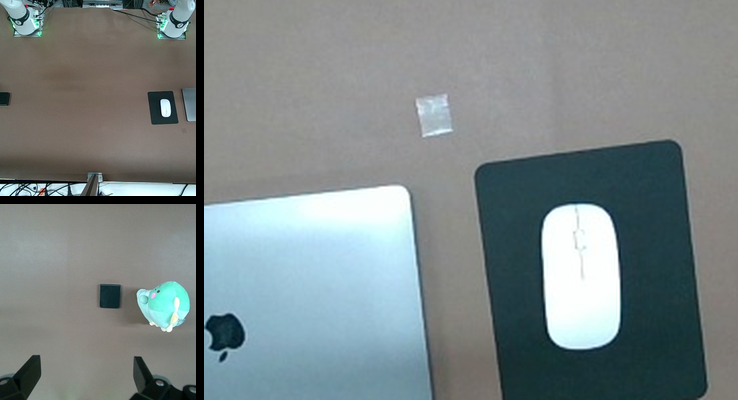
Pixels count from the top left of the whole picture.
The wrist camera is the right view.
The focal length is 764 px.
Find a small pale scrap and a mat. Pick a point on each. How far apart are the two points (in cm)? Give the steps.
Small pale scrap: at (435, 112), depth ≈ 59.3 cm
Mat: at (658, 361), depth ≈ 60.4 cm
Gap in the image plane ≈ 26.4 cm
Depth gap = 60.4 - 59.3 = 1.1 cm
Distance = sqrt(gap in the image plane^2 + depth gap^2) = sqrt(26.4^2 + 1.1^2) = 26.4 cm
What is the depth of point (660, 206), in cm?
59.8
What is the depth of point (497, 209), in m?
0.597
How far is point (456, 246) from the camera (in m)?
0.599
